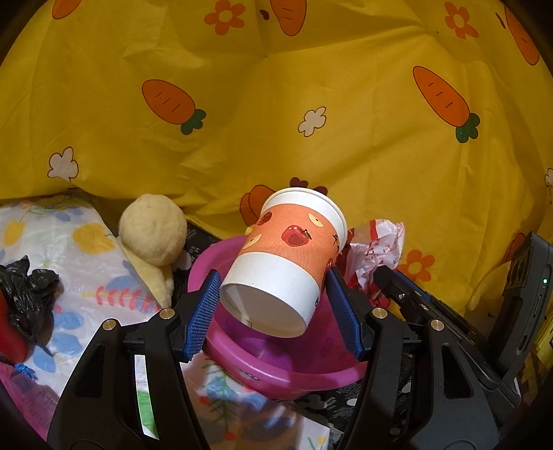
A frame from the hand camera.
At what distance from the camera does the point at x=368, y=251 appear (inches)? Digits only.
6.7
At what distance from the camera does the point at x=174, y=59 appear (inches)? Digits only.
11.6
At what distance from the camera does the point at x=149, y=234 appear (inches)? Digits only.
12.7
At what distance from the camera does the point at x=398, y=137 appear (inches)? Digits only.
12.3
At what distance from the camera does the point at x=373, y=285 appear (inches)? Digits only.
6.7
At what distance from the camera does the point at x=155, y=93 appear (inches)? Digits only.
12.7
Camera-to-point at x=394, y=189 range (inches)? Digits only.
13.5
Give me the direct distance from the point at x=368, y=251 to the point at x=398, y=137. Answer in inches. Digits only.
10.6
